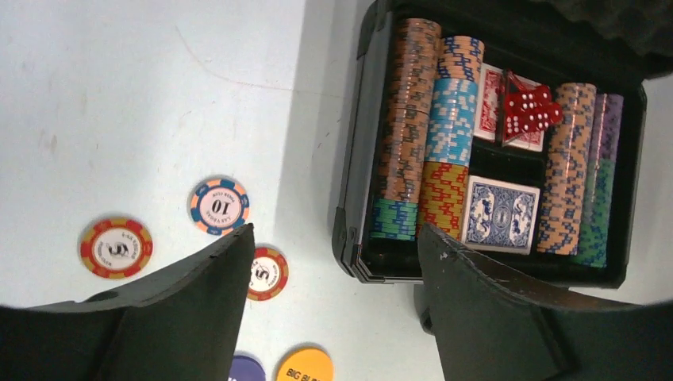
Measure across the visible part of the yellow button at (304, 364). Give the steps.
True span ≈ 4.2 cm
Opposite edges: (282, 364), (332, 364)
Apparent span = 332 - 282 = 50 px
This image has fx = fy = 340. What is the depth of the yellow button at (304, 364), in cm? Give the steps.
Distance = focal length * true span / apparent span = 340 * 4.2 / 50 = 28.6 cm
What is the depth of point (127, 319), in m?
0.061
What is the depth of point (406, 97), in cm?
25.1
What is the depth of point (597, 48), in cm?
31.2
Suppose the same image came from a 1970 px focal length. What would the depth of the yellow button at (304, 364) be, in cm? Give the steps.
Distance = focal length * true span / apparent span = 1970 * 4.2 / 50 = 165.5 cm
